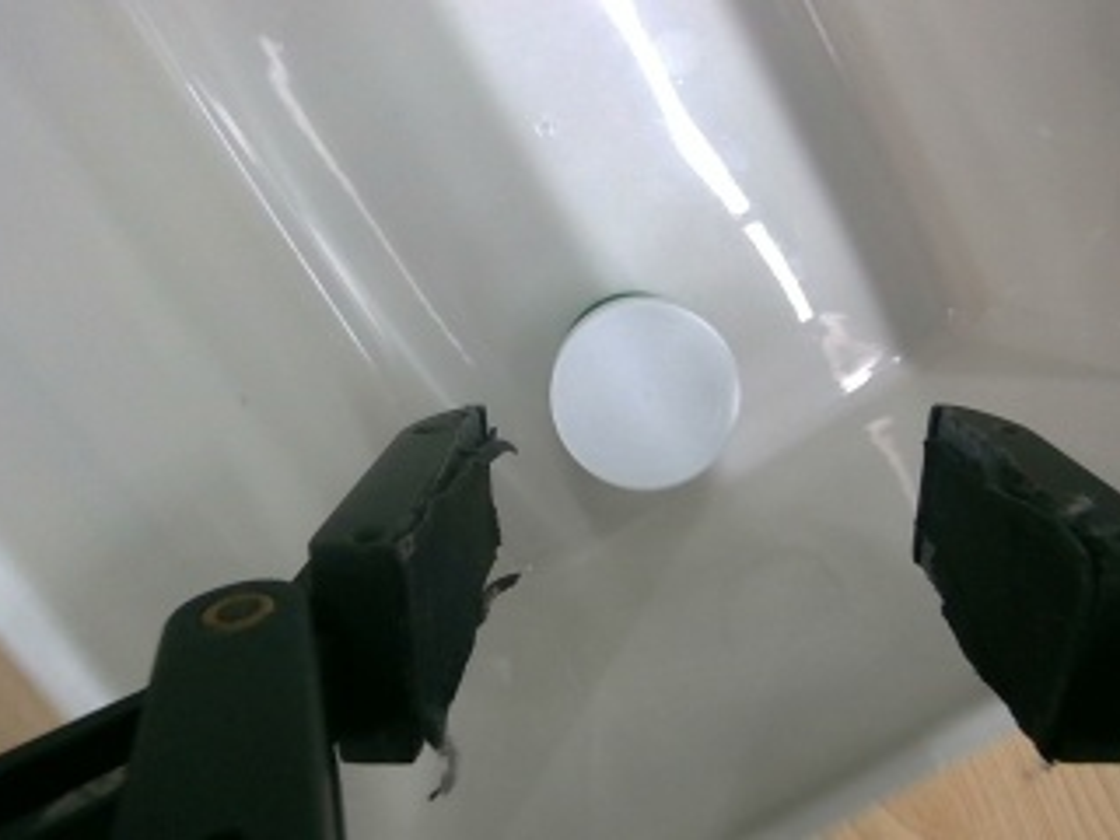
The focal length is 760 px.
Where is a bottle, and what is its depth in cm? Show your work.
Pixel: (642, 393)
Edge pixels: (558, 351), (730, 437)
Size in pixels = √((730 − 558)² + (437 − 351)²) = 192 px
True size ≈ 4.1 cm
Depth = focal length × true size / size in pixels = 760 × 4.1 / 192 = 16.2 cm
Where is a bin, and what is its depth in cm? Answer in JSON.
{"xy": [169, 264], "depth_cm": 15.5}
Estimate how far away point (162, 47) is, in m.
0.19
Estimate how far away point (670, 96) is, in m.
0.20
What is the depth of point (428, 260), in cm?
20.1
